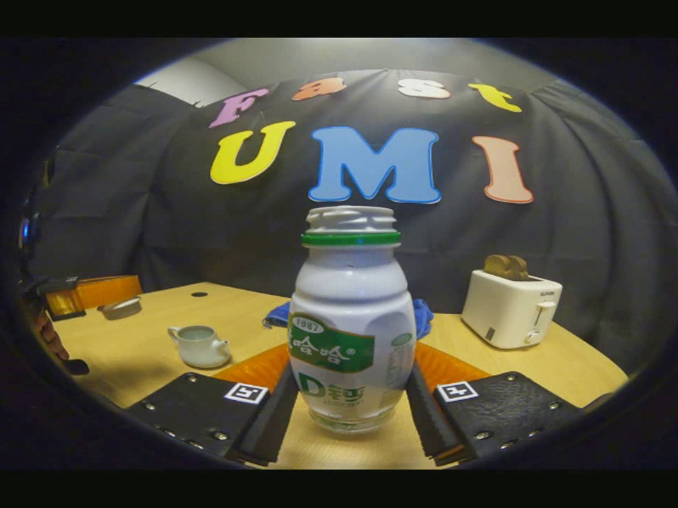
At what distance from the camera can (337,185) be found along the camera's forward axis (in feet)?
1.841

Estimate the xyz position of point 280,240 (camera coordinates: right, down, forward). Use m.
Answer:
(-0.176, -0.046, 0.625)

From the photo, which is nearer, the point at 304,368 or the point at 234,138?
the point at 304,368

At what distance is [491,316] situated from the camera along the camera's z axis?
323mm

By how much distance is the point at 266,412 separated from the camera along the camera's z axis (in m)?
0.055

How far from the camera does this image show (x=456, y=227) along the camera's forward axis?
0.494 m

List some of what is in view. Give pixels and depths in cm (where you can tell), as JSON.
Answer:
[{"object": "white toaster", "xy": [510, 310], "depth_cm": 26.8}, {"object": "lid", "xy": [121, 308]}, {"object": "white water bottle", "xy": [350, 318]}, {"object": "pale teapot", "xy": [198, 346], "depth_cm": 21.2}]

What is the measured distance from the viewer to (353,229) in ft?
0.271

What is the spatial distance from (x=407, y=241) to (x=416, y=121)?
0.434 metres

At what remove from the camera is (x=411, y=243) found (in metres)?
0.530

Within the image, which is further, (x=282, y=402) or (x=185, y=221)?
(x=185, y=221)

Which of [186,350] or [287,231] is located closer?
[186,350]

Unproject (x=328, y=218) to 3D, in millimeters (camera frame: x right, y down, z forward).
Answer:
(-4, -16, 84)

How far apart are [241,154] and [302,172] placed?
0.294 meters

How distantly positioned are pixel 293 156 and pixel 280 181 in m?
0.102

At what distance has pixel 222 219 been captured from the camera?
686 mm

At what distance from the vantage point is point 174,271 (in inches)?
25.35

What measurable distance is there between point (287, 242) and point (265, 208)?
146mm
